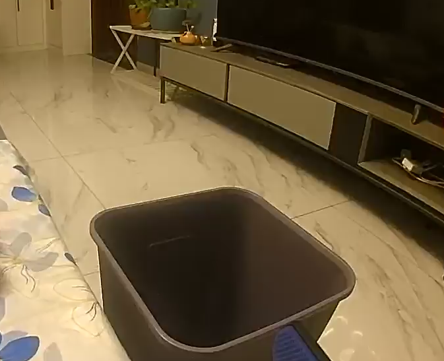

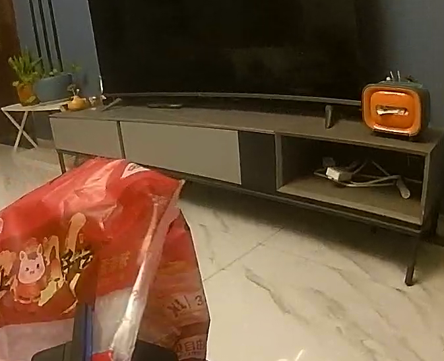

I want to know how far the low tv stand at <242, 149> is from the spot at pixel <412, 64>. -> around 0.67 m
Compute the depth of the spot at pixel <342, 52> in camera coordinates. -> around 1.26 m
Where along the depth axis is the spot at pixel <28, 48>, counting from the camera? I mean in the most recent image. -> around 2.88 m
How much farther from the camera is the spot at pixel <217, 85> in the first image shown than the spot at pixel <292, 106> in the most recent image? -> 0.44 m
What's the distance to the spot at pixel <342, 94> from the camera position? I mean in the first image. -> around 1.55 m
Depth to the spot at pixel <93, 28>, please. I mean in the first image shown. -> around 4.20 m
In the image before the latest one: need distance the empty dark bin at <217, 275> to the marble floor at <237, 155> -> around 1.28 m
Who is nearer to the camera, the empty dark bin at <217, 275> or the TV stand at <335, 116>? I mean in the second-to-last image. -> the empty dark bin
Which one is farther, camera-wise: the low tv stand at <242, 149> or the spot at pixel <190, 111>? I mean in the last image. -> the spot at pixel <190, 111>
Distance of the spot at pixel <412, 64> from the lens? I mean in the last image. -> around 1.24 m
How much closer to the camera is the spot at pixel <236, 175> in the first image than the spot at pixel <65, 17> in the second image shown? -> 0.81 m
